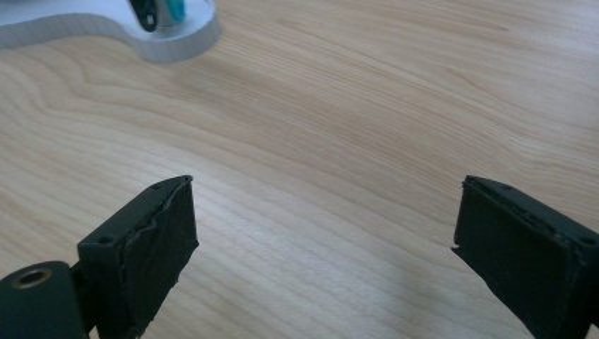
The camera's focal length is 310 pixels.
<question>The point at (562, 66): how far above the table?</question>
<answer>0.0 inches</answer>
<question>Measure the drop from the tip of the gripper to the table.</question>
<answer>1.0 inches</answer>
